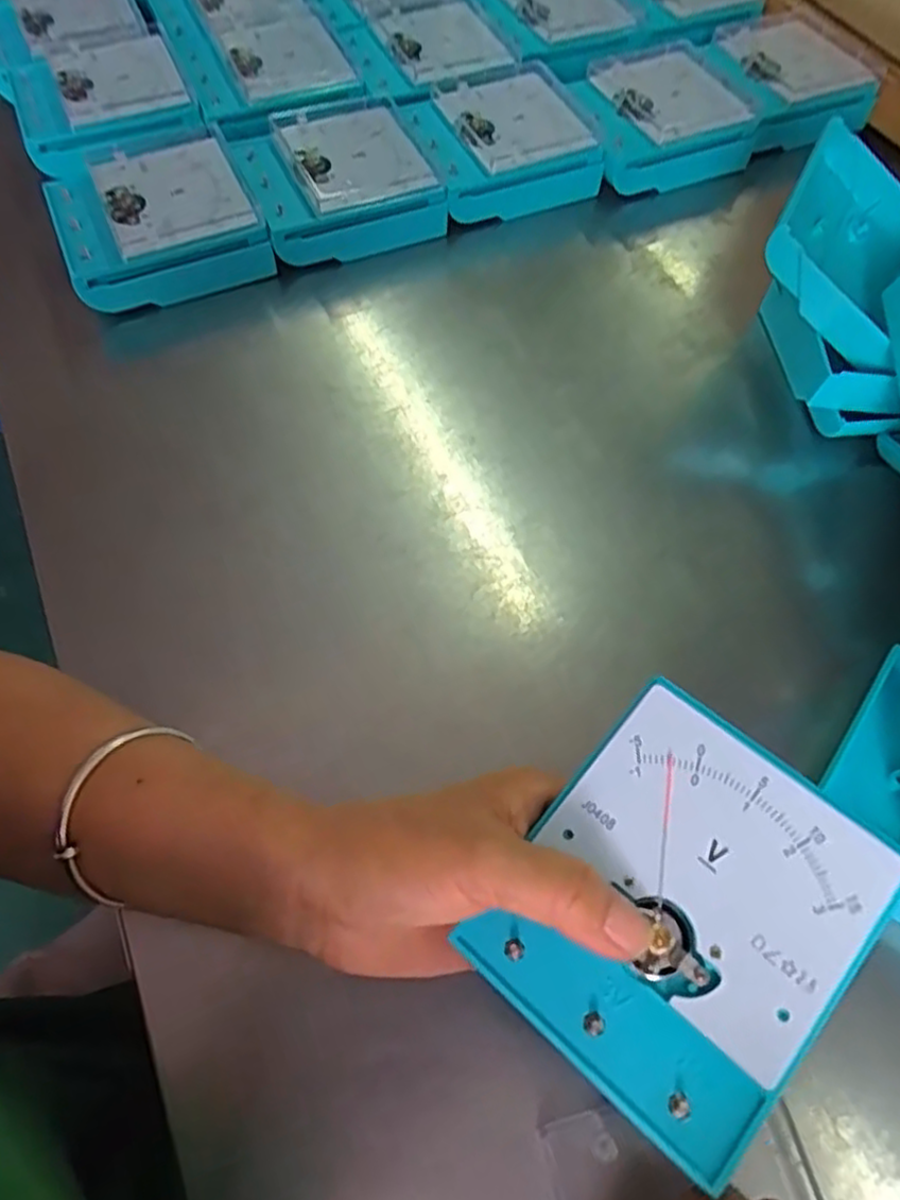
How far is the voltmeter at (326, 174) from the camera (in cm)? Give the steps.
Edge pixels: (259, 206), (428, 160)
Real size ≈ 11.6 cm
Size in pixels = √((428 - 259)² + (206 - 160)²) = 175 px
Focal length ≈ 730 px
Distance from the camera = focal length × real size / size in pixels = 730 × 11.6 / 175 = 48.4 cm
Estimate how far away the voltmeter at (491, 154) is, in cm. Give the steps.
Edge pixels: (439, 165), (591, 124)
Real size ≈ 10.9 cm
Size in pixels = √((591 - 439)² + (165 - 124)²) = 157 px
Distance from the camera = focal length × real size / size in pixels = 730 × 10.9 / 157 = 50.7 cm
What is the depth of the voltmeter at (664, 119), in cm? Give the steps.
Edge pixels: (603, 156), (756, 113)
Real size ≈ 11.3 cm
Size in pixels = √((756 - 603)² + (156 - 113)²) = 159 px
Distance from the camera = focal length × real size / size in pixels = 730 × 11.3 / 159 = 51.9 cm
